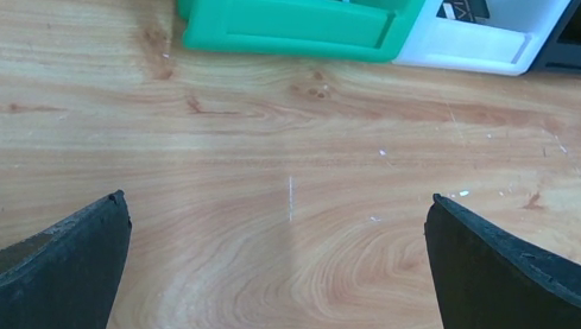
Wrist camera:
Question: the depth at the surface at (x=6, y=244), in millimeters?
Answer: 187 millimeters from the camera.

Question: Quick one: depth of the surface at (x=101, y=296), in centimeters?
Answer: The camera is 12.5 centimeters from the surface at (x=101, y=296).

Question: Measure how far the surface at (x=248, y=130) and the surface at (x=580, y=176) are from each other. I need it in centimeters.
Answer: About 30.0 centimeters apart.

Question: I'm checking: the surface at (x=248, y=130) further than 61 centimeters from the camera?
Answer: no

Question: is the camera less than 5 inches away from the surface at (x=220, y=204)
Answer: no

